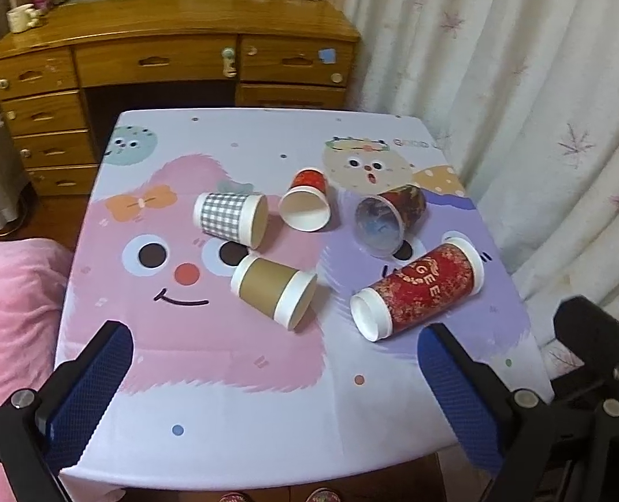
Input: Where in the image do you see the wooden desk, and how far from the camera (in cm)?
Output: (170,44), 102.2 cm
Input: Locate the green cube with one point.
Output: not in this picture
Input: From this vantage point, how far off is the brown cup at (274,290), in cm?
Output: 45.0 cm
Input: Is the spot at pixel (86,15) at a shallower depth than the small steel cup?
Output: not in view
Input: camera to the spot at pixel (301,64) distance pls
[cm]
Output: 117.9 cm
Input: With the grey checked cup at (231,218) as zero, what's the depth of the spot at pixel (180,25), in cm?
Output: 49.5 cm
